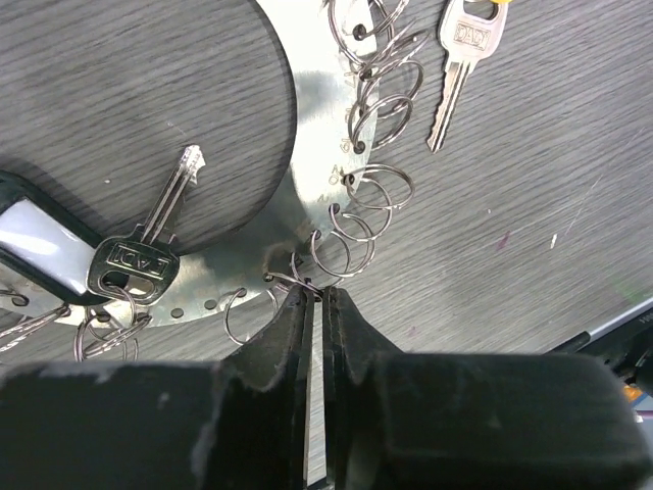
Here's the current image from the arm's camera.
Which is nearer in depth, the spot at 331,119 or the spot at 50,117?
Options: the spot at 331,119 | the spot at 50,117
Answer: the spot at 50,117
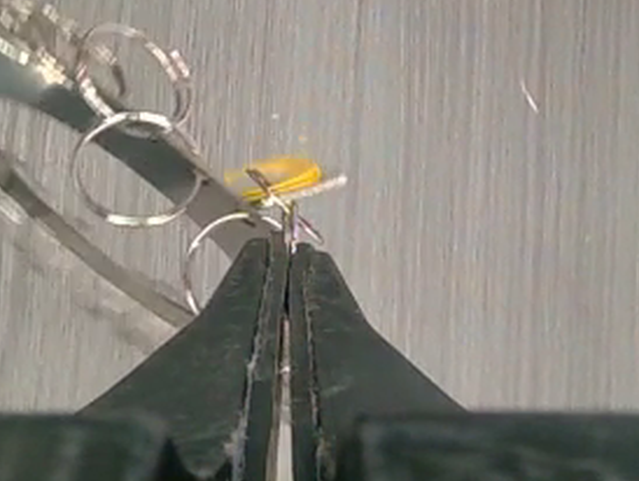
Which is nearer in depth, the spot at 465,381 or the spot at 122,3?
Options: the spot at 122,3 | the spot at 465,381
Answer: the spot at 122,3
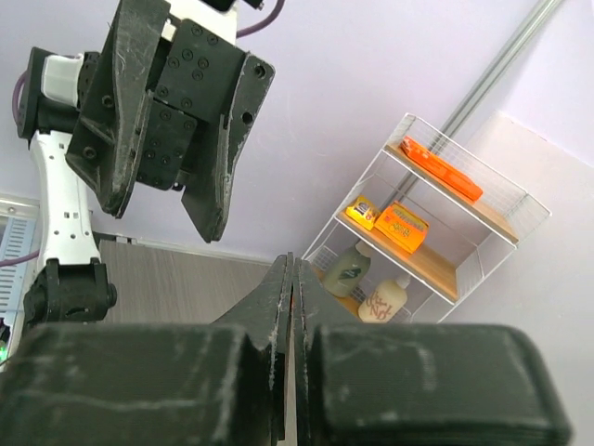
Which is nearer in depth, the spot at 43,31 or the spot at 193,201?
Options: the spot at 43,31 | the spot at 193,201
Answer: the spot at 193,201
